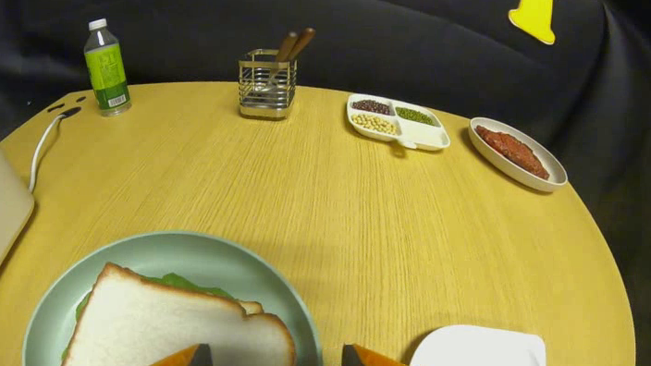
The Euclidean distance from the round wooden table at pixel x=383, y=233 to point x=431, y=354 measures 14 cm.
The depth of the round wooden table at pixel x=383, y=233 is 28 cm.
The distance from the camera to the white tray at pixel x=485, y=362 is 17 cm.
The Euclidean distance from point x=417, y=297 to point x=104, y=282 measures 24 cm.
